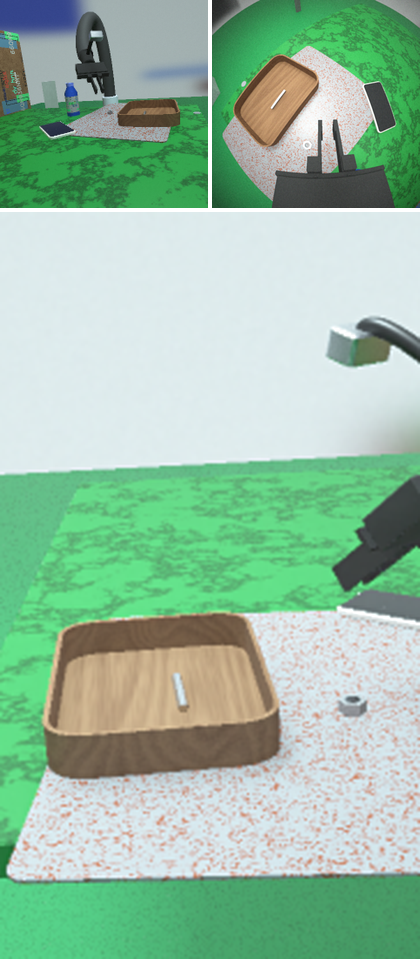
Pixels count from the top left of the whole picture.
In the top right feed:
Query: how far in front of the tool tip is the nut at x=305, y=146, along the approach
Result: Along where the gripper points, the separation between its tips and the nut at x=305, y=146 is 18mm.
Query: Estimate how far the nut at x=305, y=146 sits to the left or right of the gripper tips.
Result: The side-to-side move that centers the gripper on the nut at x=305, y=146 is 47mm to the left.
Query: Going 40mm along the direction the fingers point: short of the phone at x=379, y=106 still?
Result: yes
